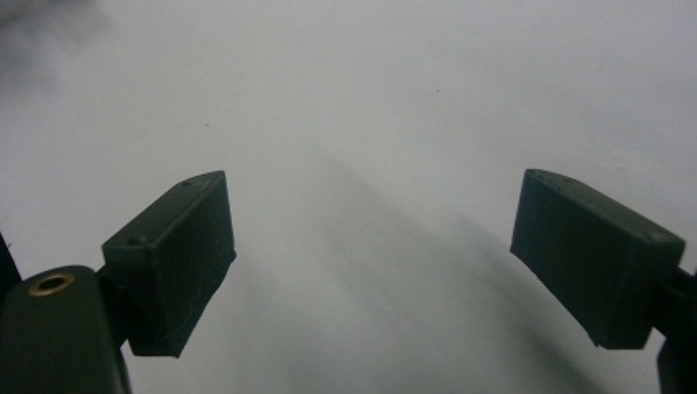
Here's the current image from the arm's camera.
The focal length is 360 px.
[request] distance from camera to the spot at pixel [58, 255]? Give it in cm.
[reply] roughly 17.4 centimetres
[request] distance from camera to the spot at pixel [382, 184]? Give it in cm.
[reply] roughly 14.4 centimetres
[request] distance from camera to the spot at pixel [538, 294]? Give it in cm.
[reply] roughly 11.3 centimetres
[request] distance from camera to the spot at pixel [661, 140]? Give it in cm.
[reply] roughly 12.2 centimetres
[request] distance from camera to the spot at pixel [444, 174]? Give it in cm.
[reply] roughly 13.8 centimetres
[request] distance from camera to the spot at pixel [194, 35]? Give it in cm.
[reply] roughly 22.0 centimetres
